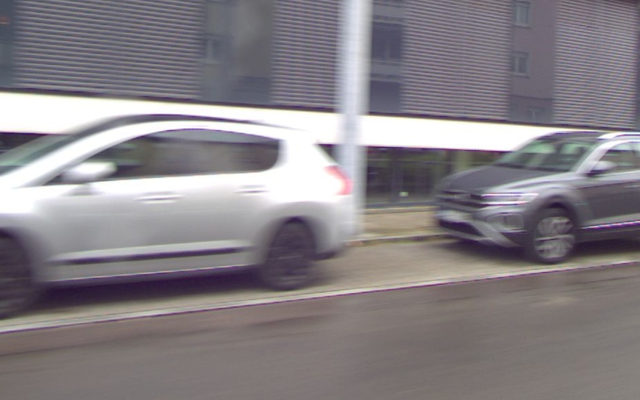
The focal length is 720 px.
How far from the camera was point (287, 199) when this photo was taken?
6.95 metres

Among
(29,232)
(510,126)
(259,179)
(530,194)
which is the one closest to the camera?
(29,232)

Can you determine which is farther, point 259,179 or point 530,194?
point 530,194

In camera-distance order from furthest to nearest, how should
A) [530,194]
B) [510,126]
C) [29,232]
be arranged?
1. [510,126]
2. [530,194]
3. [29,232]

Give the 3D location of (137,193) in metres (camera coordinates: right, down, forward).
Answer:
(-1.56, -0.06, 6.23)

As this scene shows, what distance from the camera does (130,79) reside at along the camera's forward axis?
11.1m

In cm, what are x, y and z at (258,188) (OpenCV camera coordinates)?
(-58, -11, 680)

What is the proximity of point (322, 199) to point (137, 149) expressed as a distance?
82.3 inches

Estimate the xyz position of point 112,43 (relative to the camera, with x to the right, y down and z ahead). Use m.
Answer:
(-3.16, -2.29, 10.88)

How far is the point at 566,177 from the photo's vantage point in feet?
29.2

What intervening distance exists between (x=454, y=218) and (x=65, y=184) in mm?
4949

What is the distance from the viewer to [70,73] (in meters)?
10.6

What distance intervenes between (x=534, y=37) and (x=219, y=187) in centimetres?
1059

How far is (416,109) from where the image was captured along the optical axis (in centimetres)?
1388

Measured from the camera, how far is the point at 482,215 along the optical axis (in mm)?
8635

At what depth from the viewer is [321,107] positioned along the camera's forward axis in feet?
40.7

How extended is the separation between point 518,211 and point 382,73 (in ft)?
18.0

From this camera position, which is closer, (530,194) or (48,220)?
(48,220)

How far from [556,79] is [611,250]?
7.27 metres

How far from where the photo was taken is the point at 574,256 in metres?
8.93

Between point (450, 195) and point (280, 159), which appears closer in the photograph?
point (280, 159)

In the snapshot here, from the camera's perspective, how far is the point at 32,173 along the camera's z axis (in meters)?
5.90

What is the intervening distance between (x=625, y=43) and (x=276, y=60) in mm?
9185
